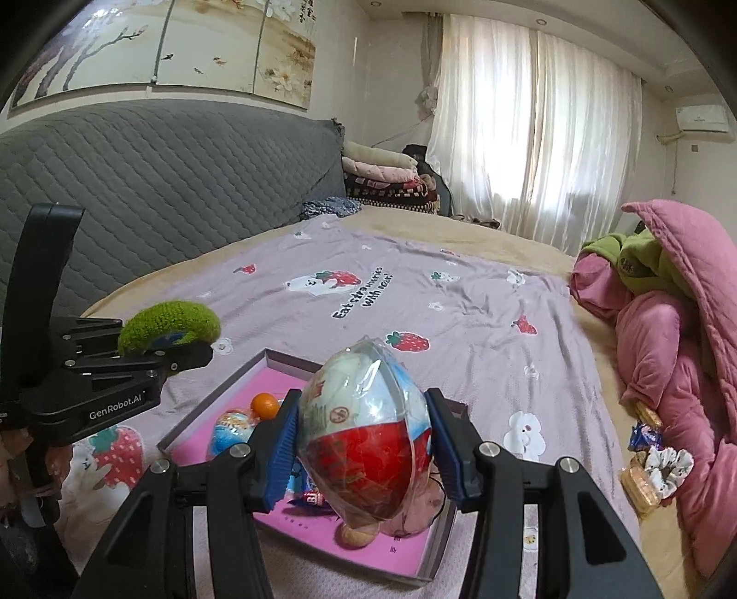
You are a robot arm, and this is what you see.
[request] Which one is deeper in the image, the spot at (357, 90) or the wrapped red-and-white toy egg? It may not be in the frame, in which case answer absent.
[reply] the spot at (357, 90)
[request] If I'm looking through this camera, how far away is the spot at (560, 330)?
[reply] 52.8 cm
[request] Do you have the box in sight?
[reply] yes
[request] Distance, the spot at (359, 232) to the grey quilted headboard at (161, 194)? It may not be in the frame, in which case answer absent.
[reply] 72.4 cm
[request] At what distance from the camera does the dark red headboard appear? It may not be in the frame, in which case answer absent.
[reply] absent
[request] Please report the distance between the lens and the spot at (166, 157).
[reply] 60.8 cm
